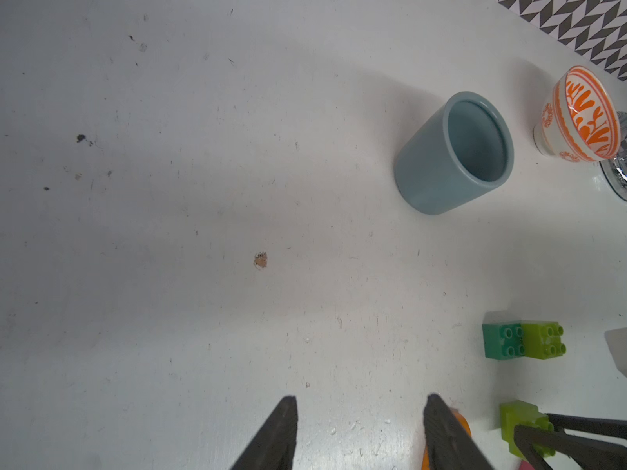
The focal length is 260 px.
1. Would it be wrong to say the lime green brick near [543, 346] is in the left half of the picture?
A. yes
B. no
A
2. In image coordinates where y increases downward, which object has the smaller y value: the lime green brick near [543, 346] or the grey-blue round cup?
A. the lime green brick
B. the grey-blue round cup
B
